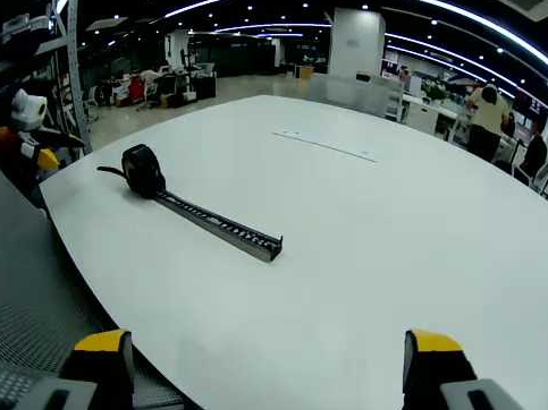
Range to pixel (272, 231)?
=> Maybe 32.4 centimetres.
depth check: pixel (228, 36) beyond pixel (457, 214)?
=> Yes
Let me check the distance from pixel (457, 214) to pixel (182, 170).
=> My estimate is 58.0 centimetres.
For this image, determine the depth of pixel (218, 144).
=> Close to 58.8 centimetres.
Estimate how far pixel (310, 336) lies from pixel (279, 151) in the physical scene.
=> 43.8 centimetres or so.
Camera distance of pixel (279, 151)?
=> Around 55.8 centimetres.
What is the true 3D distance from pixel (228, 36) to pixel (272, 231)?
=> 697.2 centimetres
